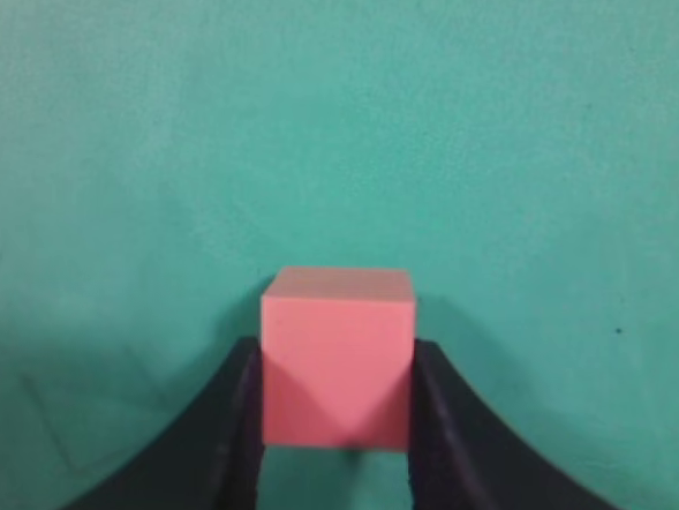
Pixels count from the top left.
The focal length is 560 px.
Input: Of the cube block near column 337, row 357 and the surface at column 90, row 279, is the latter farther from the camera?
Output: yep
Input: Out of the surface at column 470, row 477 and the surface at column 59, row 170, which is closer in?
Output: the surface at column 470, row 477
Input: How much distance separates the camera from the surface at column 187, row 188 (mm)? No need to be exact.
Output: 153 millimetres
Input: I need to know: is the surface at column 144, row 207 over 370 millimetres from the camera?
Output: nope
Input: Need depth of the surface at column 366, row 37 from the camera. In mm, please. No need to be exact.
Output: 146 millimetres
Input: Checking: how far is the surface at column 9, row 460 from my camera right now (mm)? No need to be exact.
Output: 160 millimetres
